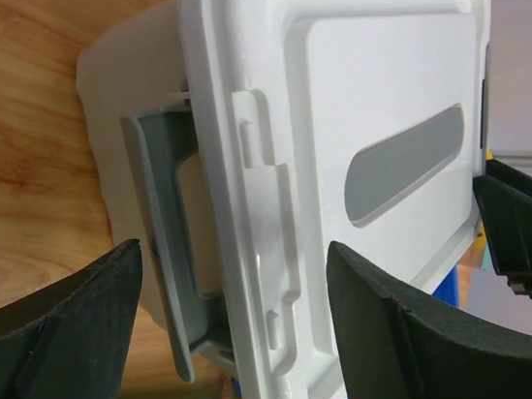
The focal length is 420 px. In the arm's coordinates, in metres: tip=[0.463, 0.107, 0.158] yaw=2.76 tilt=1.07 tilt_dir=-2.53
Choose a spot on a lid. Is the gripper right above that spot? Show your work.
Lid: at (336, 47)
Spot straight below the gripper: (233, 248)
Gap right in the image ≈ 0.044 m
Gap up in the image ≈ 0.077 m
Image right, in the arm's axes = (cos(yaw), sin(yaw)) = (cos(2.76), sin(2.76)) = (-0.928, 0.372)
Image up, in the arm's axes = (-sin(yaw), cos(yaw)) = (-0.372, -0.928)
Move = gap right × image right + gap up × image up = 0.044 × (-0.928, 0.372) + 0.077 × (-0.372, -0.928) = (-0.069, -0.055) m
Goal = tip + move = (0.463, 0.107) + (-0.069, -0.055) = (0.394, 0.052) m
Distance to move = √((-0.069)² + (-0.055)²) = 0.088 m
Lined up (within 0.02 m)? 0.088 ≥ 0.02, so no
